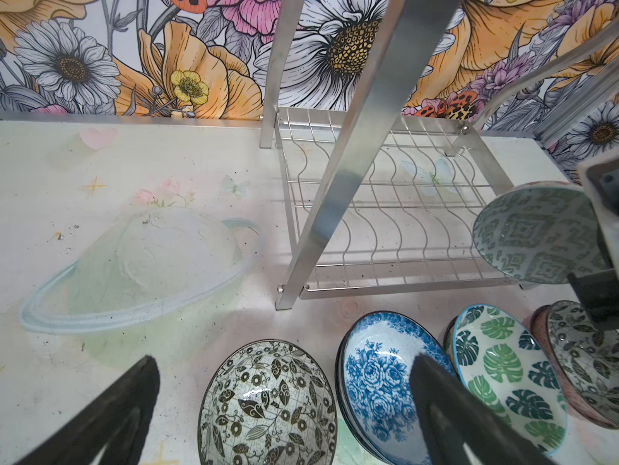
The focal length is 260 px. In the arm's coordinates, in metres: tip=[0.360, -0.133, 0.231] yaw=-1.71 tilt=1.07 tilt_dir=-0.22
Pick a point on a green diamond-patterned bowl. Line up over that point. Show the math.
Green diamond-patterned bowl: pixel (531, 233)
Going straight down, the gripper lands at: (252, 401)
Offset right in the image ≈ 0.315 m
Offset up in the image ≈ 0.151 m
Image right, in the arm's axes = (cos(yaw), sin(yaw)) = (cos(-1.71), sin(-1.71)) = (-0.139, -0.990)
Image up, in the arm's axes = (-sin(yaw), cos(yaw)) = (0.990, -0.139)
Move = offset right × image right + offset up × image up = 0.315 × (-0.139, -0.990) + 0.151 × (0.990, -0.139) = (0.106, -0.333) m
Goal = tip + move = (0.360, -0.133) + (0.106, -0.333) = (0.466, -0.466) m
Length of the move = √(0.106² + (-0.333)²) = 0.349 m
Lined up before moving (within 0.02 m)? 0.349 ≥ 0.02, so no
